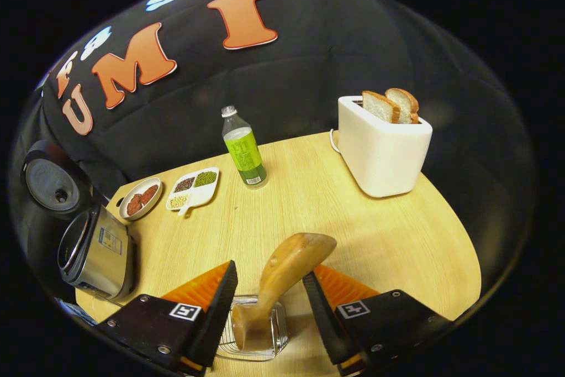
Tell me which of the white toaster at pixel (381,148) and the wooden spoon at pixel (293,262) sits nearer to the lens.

The wooden spoon.

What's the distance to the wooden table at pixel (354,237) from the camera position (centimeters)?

24.5 centimeters.

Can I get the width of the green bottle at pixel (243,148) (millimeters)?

56 millimeters.

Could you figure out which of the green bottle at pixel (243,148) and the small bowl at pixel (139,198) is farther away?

The small bowl.

